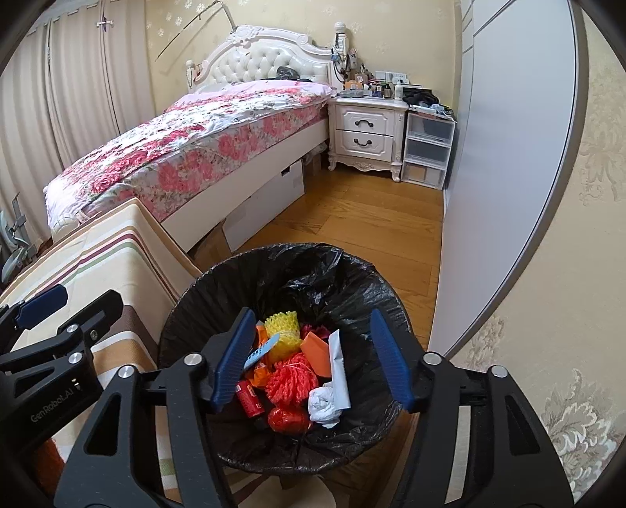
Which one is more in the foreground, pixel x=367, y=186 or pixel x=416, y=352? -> Pixel x=416, y=352
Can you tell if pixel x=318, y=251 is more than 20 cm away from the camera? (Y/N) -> Y
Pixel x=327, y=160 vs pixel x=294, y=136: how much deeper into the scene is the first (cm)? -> 50 cm
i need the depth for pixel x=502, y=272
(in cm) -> 32 cm
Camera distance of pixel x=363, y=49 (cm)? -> 136 cm
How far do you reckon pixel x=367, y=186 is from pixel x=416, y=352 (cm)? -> 158 cm
